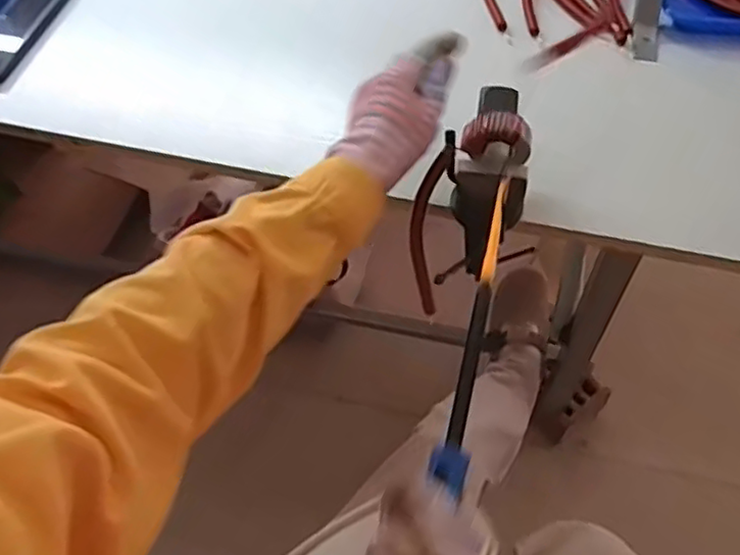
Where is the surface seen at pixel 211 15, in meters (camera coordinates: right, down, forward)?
(-0.180, -0.305, 0.776)

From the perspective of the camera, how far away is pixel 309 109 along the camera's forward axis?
2.509ft

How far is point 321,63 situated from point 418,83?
1.099ft

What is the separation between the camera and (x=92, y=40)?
73.3 cm

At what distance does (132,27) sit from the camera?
756 millimetres

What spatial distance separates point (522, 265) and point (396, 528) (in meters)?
0.727

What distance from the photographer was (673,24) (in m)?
0.670

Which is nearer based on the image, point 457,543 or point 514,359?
point 457,543

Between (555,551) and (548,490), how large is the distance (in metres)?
0.597

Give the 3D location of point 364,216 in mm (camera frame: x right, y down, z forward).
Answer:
(-1, -41, 439)

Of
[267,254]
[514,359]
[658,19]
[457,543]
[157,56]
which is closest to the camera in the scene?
[457,543]

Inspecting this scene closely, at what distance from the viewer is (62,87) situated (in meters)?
0.701

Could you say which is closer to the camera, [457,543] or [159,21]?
[457,543]

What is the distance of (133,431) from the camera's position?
329mm

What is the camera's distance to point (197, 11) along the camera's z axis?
2.540 ft

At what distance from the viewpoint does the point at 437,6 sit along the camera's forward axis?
2.451 feet

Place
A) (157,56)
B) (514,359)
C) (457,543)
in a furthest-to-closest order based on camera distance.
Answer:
(514,359), (157,56), (457,543)

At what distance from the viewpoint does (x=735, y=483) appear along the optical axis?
1.405 metres

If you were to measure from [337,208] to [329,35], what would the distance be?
1.397 feet

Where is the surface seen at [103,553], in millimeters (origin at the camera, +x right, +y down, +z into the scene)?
(-113, 119, 309)

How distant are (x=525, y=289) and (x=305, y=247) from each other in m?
0.692

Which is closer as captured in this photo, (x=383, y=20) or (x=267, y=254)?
(x=267, y=254)

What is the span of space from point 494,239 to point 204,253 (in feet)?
0.588
